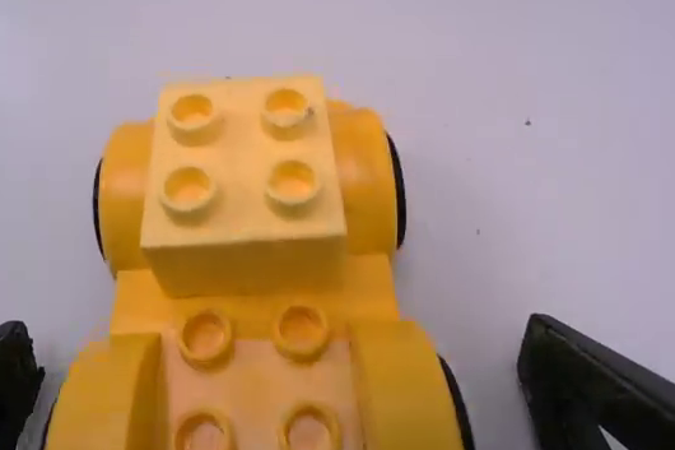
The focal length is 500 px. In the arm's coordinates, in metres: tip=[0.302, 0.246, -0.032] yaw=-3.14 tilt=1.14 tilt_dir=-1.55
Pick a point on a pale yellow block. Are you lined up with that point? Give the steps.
Pale yellow block: at (110, 413)
Spot straight below the gripper: (277, 347)
Gap right in the picture ≈ -0.023 m
Gap up in the picture ≈ -0.016 m
Picture right, in the arm's axes = (cos(yaw), sin(yaw)) = (cos(-3.14), sin(-3.14)) = (-1.000, -0.002)
Picture up, in the arm's axes = (-sin(yaw), cos(yaw)) = (0.002, -1.000)
Move = gap right × picture right + gap up × picture up = -0.023 × (-1.000, -0.002) + (-0.016) × (0.002, -1.000) = (0.023, 0.016) m
New position = tip + move = (0.302, 0.246) + (0.023, 0.016) = (0.325, 0.262) m
Length of the move = √(0.023² + 0.016²) = 0.028 m
Lined up (within 0.02 m)? 0.028 ≥ 0.02, so no
